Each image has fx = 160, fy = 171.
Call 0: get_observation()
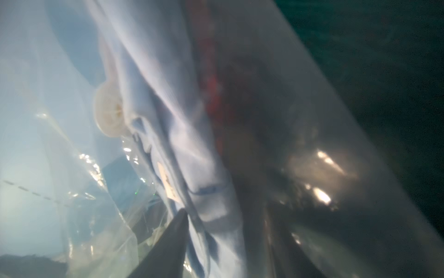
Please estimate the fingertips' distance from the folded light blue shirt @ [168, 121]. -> I'd put it at 7 cm.
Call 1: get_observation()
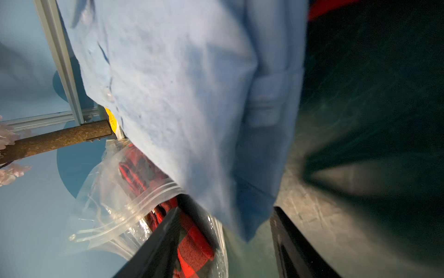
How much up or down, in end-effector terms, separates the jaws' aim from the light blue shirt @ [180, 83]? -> Shift 8 cm up to line up.
